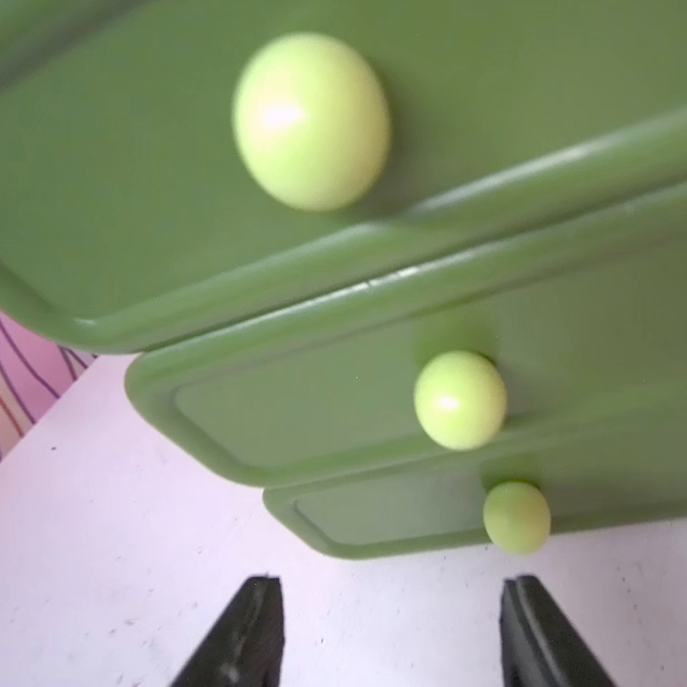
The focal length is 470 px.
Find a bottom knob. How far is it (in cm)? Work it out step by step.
Position in the image: (515, 516)
Opposite edges: (483, 518), (551, 518)
Span in pixels = 551 − 483 = 68 px
Physical span ≈ 2.4 cm
Depth = focal length × physical span / span in pixels = 470 × 2.4 / 68 = 16.6 cm
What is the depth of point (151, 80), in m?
0.081
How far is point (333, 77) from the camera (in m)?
0.069
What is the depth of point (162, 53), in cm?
7.8
